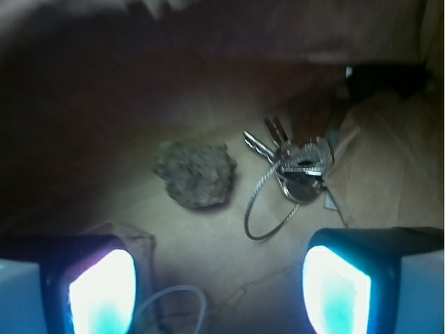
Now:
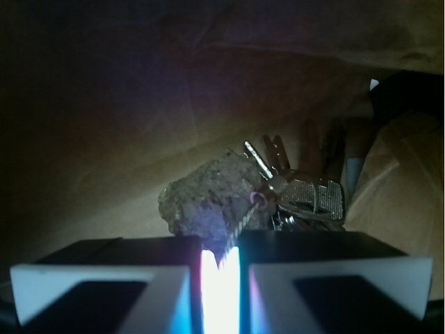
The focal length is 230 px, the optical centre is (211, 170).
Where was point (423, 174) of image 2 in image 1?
[392, 139]
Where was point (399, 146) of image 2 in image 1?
[372, 118]
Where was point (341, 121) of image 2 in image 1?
[324, 102]
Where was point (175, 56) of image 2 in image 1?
[197, 66]
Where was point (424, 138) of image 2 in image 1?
[391, 110]
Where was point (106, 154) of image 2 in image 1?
[150, 137]
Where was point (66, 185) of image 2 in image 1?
[124, 161]
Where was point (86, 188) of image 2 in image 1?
[137, 164]
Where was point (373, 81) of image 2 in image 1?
[347, 68]
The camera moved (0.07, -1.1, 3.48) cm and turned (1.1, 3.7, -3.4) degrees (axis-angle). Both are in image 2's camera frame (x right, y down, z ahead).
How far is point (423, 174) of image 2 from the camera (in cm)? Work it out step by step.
Same point in image 1: (392, 139)
Lens distortion: too large to triangulate
Depth ≈ 9.3 cm
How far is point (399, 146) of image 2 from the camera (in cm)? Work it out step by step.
Same point in image 1: (372, 118)
Lens distortion: too large to triangulate
Depth ≈ 9.7 cm
